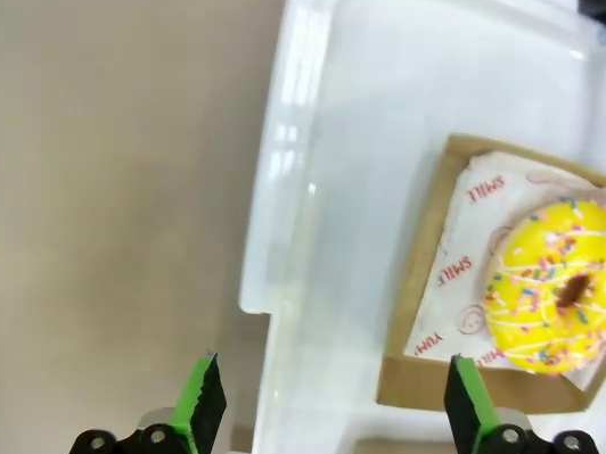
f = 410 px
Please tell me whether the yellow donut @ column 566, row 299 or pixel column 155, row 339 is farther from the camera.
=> pixel column 155, row 339
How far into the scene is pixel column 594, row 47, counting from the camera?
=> 15.5 centimetres
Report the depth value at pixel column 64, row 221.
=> 20.8 centimetres
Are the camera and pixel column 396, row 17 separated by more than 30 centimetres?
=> no
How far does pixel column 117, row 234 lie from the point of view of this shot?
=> 20.9 centimetres
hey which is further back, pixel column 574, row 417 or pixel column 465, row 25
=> pixel column 574, row 417
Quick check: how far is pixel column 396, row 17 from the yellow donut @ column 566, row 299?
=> 15.8 centimetres
